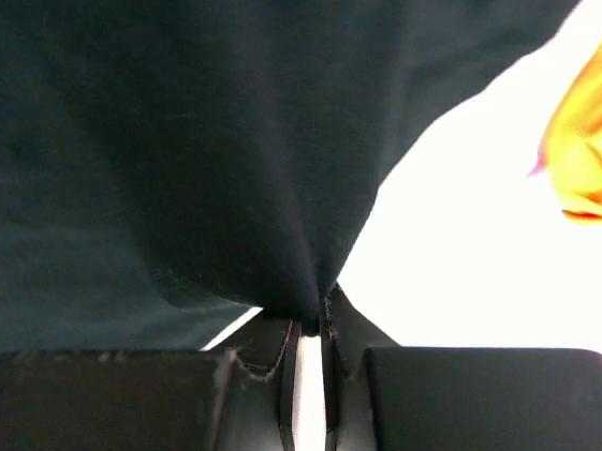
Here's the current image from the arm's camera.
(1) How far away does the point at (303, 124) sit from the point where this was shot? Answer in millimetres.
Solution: Close to 152 mm.
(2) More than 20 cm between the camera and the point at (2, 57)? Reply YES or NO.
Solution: NO
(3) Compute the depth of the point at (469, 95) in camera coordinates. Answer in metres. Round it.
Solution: About 0.21 m from the camera.
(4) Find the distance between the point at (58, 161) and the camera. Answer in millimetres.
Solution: Close to 122 mm.
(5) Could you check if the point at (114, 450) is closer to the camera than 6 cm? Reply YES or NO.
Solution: YES
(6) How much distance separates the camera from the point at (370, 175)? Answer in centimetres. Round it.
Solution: The point at (370, 175) sits about 19 cm away.
